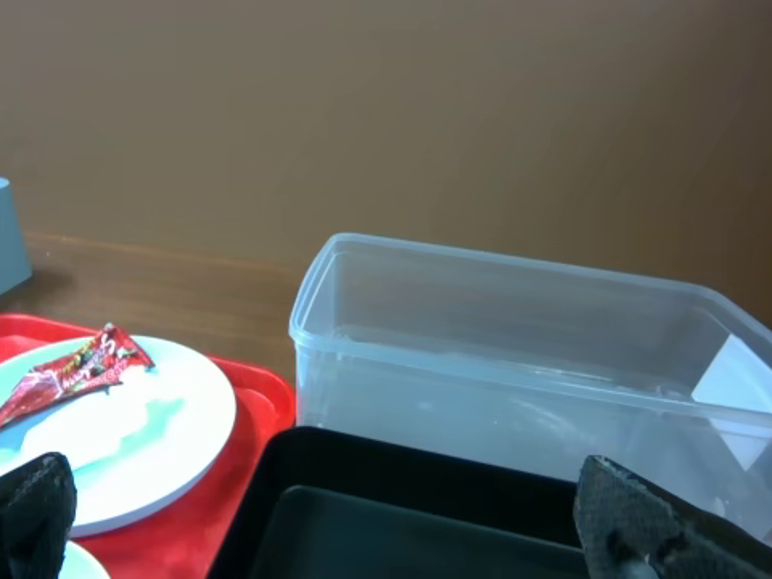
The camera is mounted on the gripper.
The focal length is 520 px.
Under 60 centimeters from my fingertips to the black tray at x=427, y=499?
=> Yes.
